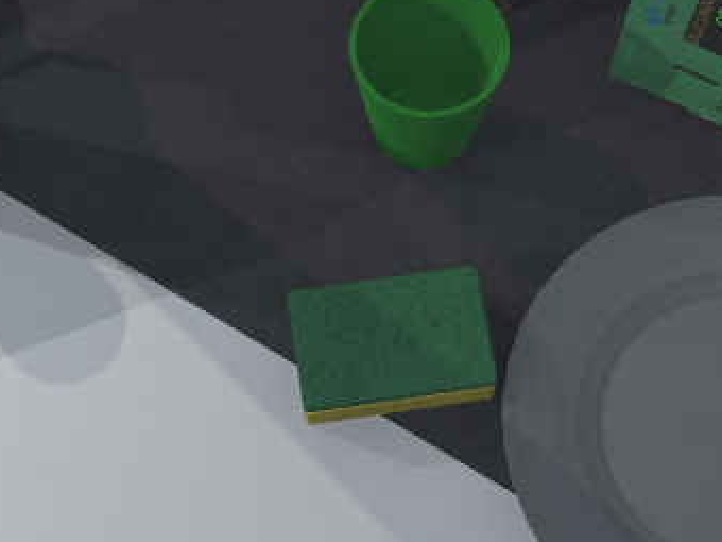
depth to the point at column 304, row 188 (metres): 0.72
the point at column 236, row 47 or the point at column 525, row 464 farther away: point at column 236, row 47
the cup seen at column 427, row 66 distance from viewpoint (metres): 0.73
